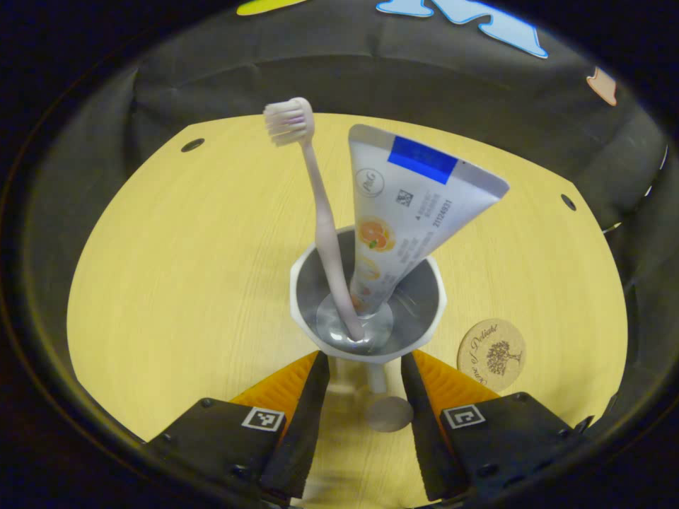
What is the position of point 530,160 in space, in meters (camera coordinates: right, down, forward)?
(0.521, -0.313, 0.409)

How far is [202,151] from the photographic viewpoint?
0.381 m

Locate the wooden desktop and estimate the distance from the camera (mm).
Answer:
(194, 283), 228 mm

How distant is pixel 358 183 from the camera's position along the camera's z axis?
8.4cm

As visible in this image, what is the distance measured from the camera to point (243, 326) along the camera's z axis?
20.6cm

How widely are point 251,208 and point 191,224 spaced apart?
9.7 cm

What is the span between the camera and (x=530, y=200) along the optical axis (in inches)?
12.80

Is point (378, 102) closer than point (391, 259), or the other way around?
point (391, 259)

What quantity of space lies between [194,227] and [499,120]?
674 millimetres

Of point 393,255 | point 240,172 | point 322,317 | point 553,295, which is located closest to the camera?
point 393,255

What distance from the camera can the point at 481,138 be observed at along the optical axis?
421 millimetres

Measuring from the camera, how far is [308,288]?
14.4cm

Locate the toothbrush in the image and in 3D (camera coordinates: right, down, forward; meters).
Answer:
(322, 211), at (-0.009, -0.025, 0.114)

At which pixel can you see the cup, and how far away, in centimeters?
(414, 307), 14.2 centimeters

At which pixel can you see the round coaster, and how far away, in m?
(490, 355), 0.183 m

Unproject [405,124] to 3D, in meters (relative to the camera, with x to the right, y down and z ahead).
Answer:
(0.147, -0.355, 0.442)

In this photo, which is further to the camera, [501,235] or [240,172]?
[240,172]

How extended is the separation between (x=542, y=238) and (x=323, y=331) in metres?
0.394

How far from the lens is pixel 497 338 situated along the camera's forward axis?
0.193 meters

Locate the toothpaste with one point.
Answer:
(407, 211)

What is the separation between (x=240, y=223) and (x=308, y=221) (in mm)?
90

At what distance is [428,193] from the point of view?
0.070 metres
